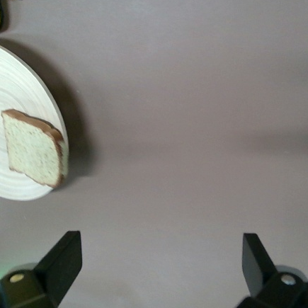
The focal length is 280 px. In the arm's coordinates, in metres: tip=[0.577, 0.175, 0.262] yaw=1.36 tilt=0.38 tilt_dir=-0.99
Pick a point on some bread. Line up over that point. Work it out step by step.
Bread: pixel (34, 148)
Where the gripper would land: (221, 115)
Error right in the picture ≈ -0.300 m
Error up in the picture ≈ -0.065 m
Picture right, in the arm's axes = (cos(yaw), sin(yaw)) = (cos(1.36), sin(1.36)) = (0.209, 0.978)
Picture up, in the arm's axes = (-sin(yaw), cos(yaw)) = (-0.978, 0.209)
Move = error right × picture right + error up × picture up = -0.300 × (0.209, 0.978) + (-0.065) × (-0.978, 0.209) = (0.001, -0.307) m
Target = tip + move = (0.577, 0.175) + (0.001, -0.307) = (0.578, -0.132) m
Length of the move = √(0.001² + (-0.307)²) = 0.307 m
Lined up to begin with (within 0.02 m)? 0.307 ≥ 0.02, so no
